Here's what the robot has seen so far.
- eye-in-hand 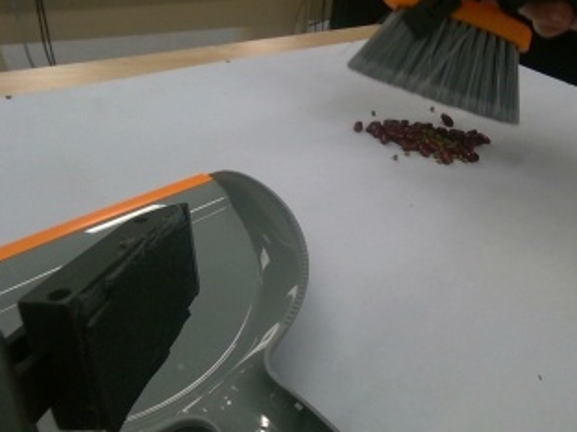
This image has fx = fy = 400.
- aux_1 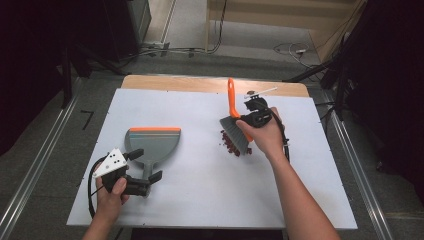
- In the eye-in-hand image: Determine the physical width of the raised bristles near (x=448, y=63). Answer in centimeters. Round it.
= 6
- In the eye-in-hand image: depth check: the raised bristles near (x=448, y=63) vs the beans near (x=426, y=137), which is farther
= beans
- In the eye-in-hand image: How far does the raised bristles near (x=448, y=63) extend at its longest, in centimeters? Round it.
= 12
